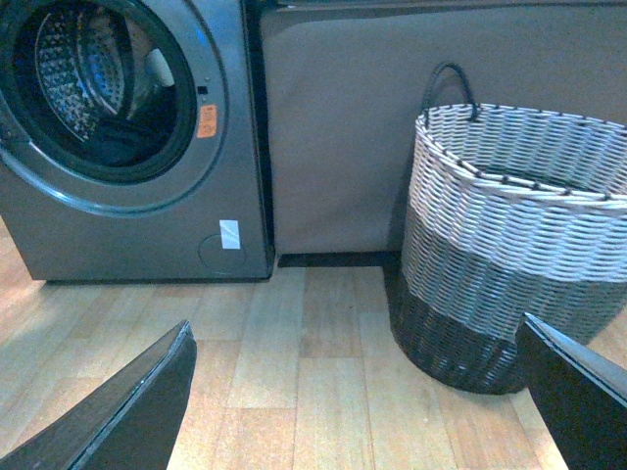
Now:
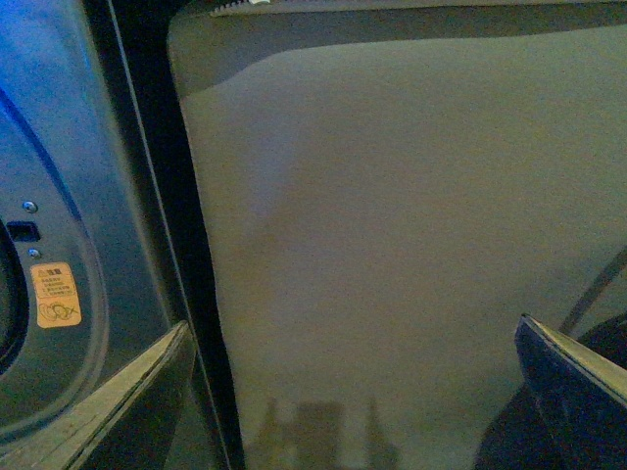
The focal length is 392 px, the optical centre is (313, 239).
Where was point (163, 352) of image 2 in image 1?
on the gripper
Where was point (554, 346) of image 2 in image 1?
on the gripper
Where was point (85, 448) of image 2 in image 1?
on the gripper
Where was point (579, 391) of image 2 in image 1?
on the gripper
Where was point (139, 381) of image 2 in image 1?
on the gripper
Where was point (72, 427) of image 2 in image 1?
on the gripper
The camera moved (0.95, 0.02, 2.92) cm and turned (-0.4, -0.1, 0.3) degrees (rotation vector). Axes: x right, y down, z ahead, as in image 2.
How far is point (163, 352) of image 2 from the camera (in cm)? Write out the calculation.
Same point in image 1: it moves with the camera, so can't triangulate
Depth by eye ≈ 8.4 cm
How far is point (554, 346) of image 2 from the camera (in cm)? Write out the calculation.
Same point in image 1: it moves with the camera, so can't triangulate
Depth by eye ≈ 8.8 cm
